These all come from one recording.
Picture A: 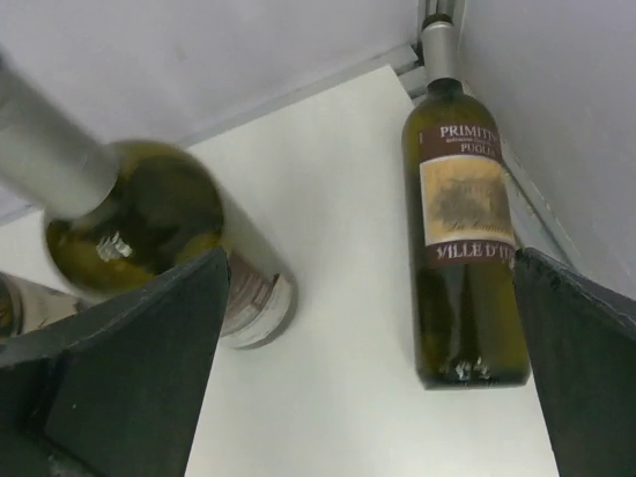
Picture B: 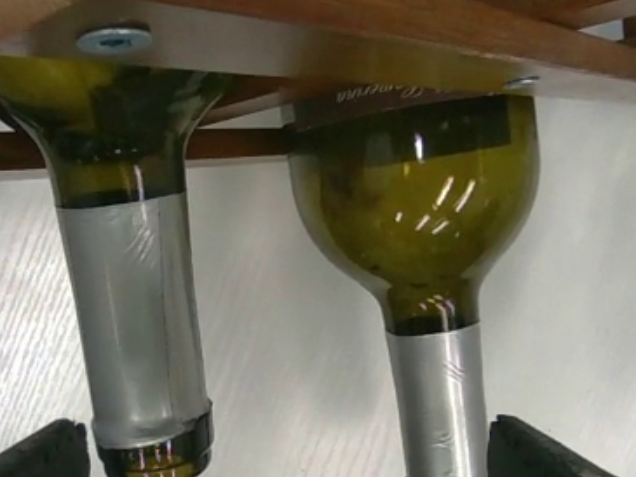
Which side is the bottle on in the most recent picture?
left
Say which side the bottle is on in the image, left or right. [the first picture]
right
